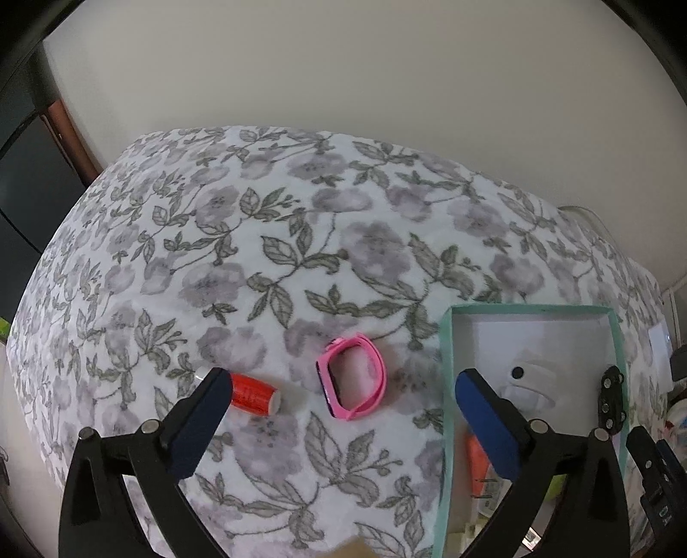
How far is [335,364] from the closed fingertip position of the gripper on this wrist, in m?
0.07

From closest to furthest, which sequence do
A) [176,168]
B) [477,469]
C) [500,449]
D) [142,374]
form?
[500,449] < [477,469] < [142,374] < [176,168]

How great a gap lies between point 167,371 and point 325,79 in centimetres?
42.5

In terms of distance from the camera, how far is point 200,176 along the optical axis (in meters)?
0.32

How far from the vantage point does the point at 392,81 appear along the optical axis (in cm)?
26.7

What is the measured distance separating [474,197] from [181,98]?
605 millimetres

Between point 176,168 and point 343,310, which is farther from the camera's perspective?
point 176,168

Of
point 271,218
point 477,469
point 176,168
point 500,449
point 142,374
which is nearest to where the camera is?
point 500,449

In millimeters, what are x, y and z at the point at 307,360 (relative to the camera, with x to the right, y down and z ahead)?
(-28, 53, 205)

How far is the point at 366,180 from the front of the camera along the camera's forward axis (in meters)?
0.29

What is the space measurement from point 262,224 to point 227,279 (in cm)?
7.2

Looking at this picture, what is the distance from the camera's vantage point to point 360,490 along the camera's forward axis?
158 mm

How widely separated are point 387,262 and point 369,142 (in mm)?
208

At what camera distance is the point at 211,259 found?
0.831 ft

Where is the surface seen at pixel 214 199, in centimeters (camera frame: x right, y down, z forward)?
(-16.6, -12.3, 29.6)

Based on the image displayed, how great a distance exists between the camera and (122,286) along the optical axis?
0.24 meters

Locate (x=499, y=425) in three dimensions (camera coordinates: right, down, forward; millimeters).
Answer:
(53, 44, 69)

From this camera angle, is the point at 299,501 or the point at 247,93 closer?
the point at 299,501

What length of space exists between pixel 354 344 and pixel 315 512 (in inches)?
5.61

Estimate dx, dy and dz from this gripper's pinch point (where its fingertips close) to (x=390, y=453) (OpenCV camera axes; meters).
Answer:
(0.037, 0.085, 0.040)

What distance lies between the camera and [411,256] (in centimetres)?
24.2

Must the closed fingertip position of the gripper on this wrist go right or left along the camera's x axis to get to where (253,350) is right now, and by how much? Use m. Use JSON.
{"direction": "left", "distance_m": 0.075}

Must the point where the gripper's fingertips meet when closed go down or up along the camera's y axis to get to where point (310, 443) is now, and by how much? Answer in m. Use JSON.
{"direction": "down", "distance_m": 0.077}

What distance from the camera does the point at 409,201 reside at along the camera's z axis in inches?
10.86

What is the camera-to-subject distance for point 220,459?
168 mm

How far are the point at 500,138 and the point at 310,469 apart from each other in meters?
0.44

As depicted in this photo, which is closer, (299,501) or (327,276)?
(299,501)
